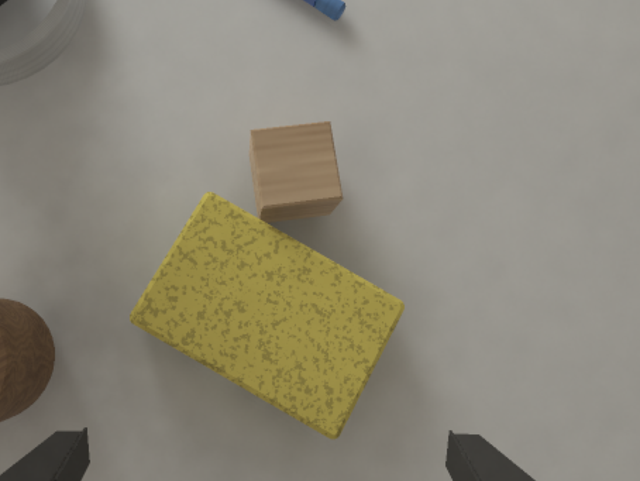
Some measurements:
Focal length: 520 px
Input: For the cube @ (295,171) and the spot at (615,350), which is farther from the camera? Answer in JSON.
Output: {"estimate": "spot at (615,350)"}
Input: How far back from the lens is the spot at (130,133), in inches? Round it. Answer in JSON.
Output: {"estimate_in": 9}
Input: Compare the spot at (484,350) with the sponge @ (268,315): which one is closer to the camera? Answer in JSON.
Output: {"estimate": "sponge @ (268,315)"}
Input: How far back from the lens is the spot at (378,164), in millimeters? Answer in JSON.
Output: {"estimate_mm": 234}
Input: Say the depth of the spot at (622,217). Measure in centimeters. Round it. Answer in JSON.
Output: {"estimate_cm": 25}
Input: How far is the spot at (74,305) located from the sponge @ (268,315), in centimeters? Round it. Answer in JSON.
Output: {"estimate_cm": 8}
